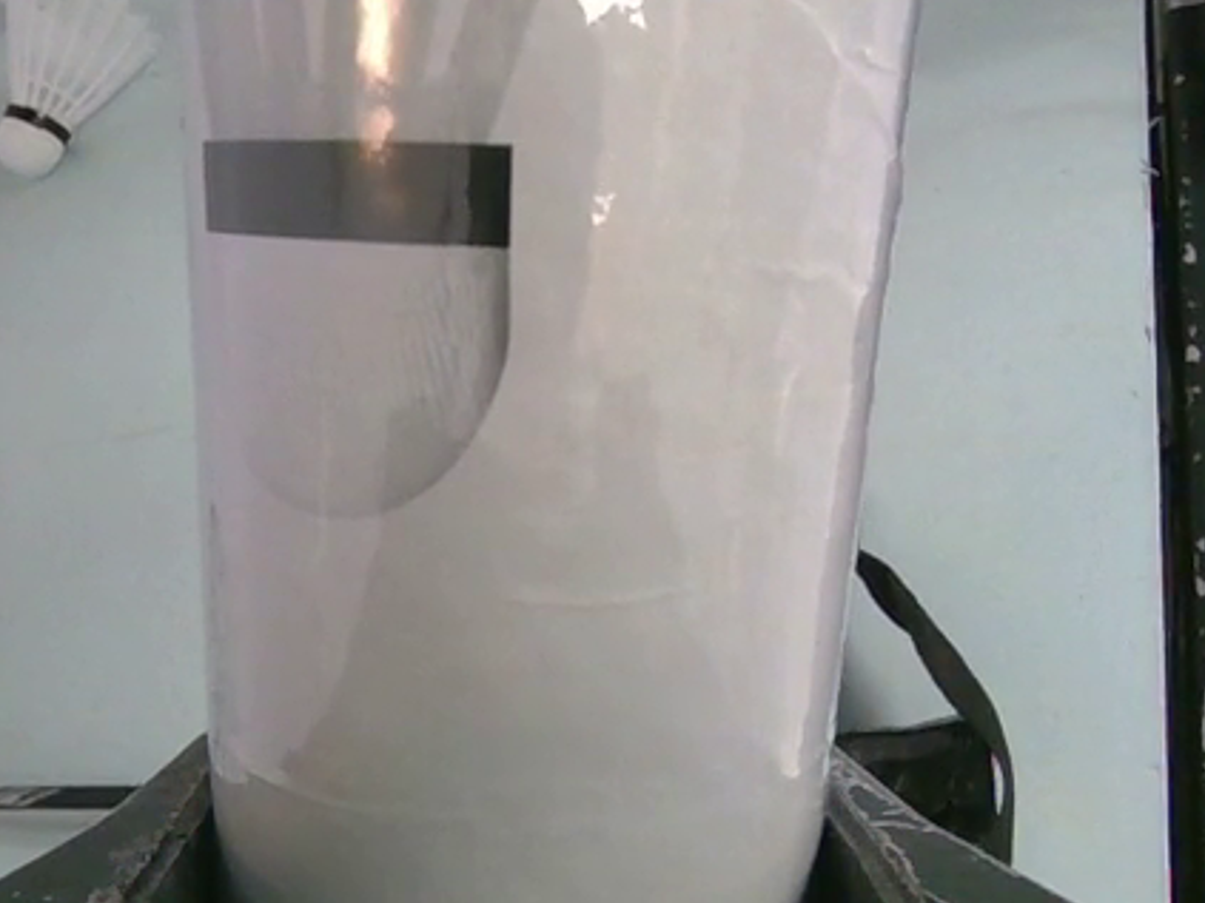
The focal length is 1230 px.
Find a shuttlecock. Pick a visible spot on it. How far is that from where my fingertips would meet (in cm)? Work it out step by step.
Where the fingertips would meet: at (529, 744), depth ≈ 14.9 cm
Shuttlecock: at (75, 32), depth ≈ 51.5 cm
Forward = object depth − fingertip depth = 51.5 − 14.9 = 36.6 cm
Right of the fingertips ≈ -19.9 cm
Down from the fingertips ≈ -25.7 cm
Straight-line distance = √(forward² + right² + down²) = √(36.6² + (-19.9)² + (-25.7)²) = 48.9 cm
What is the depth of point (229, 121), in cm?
8.0
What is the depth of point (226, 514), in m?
0.090
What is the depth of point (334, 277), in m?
0.079
